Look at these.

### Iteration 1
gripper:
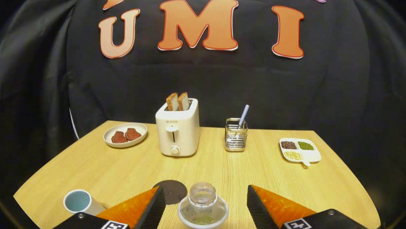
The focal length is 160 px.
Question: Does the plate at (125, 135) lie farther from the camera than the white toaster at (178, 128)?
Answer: Yes.

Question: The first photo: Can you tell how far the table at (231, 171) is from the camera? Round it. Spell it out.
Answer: Forty-four centimetres.


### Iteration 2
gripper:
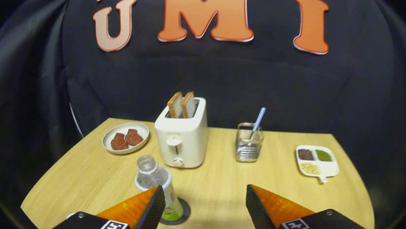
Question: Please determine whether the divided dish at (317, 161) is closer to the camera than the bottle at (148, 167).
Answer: No.

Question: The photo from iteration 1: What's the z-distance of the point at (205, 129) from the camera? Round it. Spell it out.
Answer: Seventy-three centimetres.

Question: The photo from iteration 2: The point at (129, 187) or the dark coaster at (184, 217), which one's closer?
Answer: The dark coaster at (184, 217).


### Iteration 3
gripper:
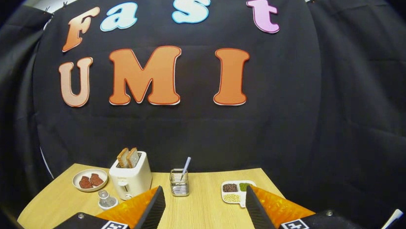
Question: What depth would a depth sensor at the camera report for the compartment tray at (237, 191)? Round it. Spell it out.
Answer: Fifty-eight centimetres.

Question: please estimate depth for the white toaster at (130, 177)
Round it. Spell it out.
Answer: Forty-eight centimetres.

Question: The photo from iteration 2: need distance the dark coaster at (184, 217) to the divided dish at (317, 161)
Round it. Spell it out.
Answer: Forty-four centimetres.

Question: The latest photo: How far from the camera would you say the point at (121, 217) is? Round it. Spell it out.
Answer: Eight centimetres.

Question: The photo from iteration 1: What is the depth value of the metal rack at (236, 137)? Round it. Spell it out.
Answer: Fifty-five centimetres.

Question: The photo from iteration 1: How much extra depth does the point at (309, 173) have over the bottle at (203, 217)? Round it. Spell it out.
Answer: Twenty-four centimetres.

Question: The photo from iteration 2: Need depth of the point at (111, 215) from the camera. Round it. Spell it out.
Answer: Eight centimetres.

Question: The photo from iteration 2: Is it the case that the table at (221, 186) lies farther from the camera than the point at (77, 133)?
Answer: No.

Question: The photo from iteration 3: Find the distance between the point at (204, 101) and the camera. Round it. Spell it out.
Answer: Seventy-three centimetres.

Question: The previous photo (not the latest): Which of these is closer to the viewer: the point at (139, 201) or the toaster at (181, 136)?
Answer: The point at (139, 201).

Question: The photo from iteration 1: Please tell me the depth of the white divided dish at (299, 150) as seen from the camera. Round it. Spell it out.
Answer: Forty-nine centimetres.

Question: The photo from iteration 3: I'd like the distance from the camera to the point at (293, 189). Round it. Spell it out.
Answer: Eighty-five centimetres.

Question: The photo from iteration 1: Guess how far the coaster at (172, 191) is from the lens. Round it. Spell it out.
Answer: Thirty-seven centimetres.

